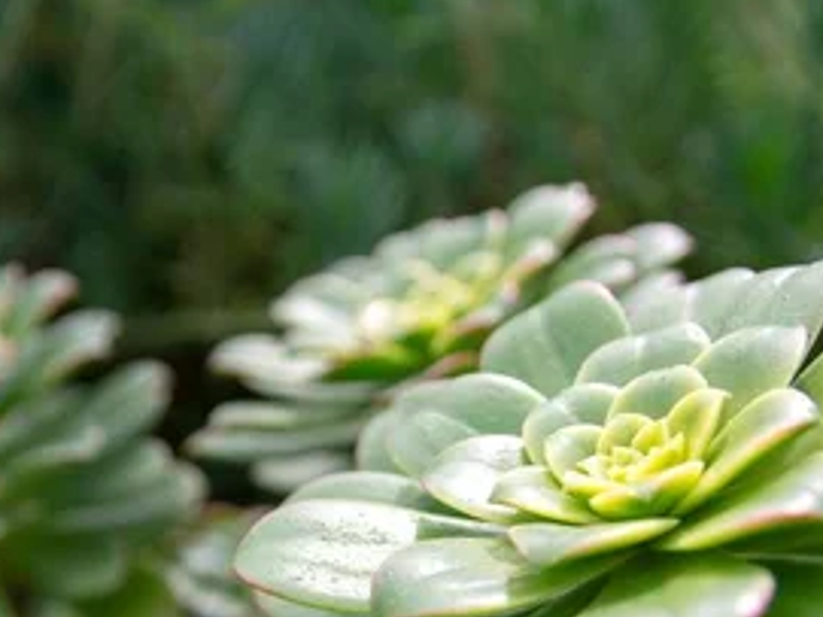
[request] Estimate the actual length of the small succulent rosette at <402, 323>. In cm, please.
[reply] 11.0
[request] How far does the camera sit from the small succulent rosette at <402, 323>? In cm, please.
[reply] 43.5
